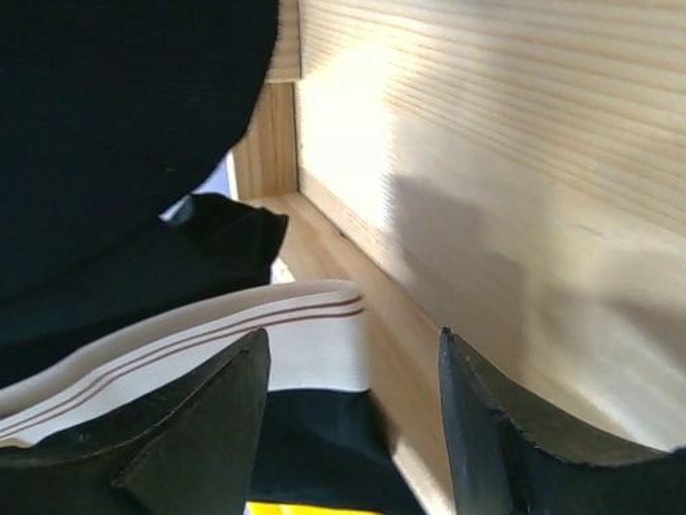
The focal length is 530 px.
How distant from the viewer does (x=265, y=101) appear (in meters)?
0.359

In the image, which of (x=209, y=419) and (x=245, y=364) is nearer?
(x=209, y=419)

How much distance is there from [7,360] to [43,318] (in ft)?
0.060

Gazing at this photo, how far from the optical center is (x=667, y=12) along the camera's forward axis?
0.110 metres

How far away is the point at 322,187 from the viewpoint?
35.2 cm

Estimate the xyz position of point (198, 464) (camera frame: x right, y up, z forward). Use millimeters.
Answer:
(-25, -36, 90)

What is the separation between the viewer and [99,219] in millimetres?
174

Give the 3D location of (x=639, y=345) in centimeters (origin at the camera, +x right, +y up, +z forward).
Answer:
(7.8, -2.3, 13.2)

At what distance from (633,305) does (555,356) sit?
0.039 metres

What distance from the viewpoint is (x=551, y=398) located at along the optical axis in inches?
6.74

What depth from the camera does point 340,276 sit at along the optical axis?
0.288 m

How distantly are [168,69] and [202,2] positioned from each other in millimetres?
23

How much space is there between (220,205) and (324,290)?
7.5cm

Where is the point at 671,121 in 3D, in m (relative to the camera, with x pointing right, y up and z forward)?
(0.073, 0.030, 0.113)

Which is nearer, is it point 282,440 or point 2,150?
point 2,150

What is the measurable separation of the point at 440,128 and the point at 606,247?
3.56 inches

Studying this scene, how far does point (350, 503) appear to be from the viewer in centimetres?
21.9

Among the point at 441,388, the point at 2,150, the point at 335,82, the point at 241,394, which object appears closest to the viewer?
the point at 241,394

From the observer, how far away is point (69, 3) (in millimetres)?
158

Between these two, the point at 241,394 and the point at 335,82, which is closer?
the point at 241,394

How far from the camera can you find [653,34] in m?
0.114

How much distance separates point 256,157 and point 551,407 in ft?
1.035

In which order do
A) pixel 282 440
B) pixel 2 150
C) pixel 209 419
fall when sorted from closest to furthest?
pixel 209 419 → pixel 2 150 → pixel 282 440
